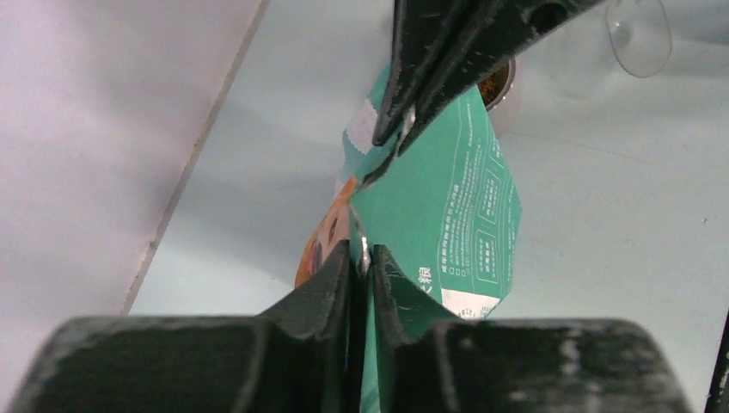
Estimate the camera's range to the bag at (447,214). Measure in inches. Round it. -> 8 inches
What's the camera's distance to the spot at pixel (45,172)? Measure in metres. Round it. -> 0.43 metres
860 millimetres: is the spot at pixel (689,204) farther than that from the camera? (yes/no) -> no
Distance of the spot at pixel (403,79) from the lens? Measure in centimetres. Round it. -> 12 centimetres
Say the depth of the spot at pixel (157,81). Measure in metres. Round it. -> 0.52 metres
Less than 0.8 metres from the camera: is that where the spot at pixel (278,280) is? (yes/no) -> yes
